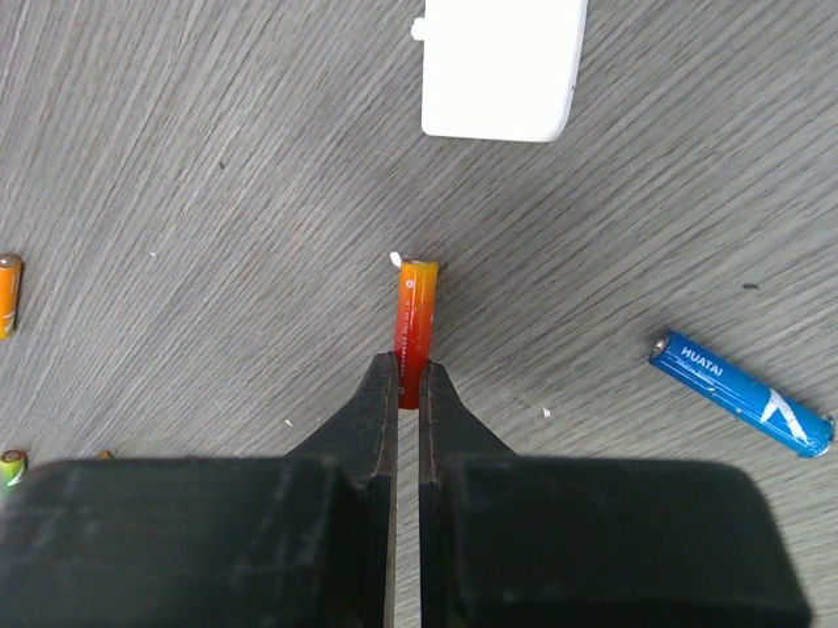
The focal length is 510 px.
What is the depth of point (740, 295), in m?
0.119
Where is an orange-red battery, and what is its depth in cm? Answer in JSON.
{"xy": [417, 315], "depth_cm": 14.0}
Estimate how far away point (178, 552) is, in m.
0.030
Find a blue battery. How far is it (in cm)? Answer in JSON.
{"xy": [743, 394], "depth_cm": 11.8}
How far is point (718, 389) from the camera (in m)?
0.120
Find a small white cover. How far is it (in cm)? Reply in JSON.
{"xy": [504, 67], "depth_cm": 11.6}
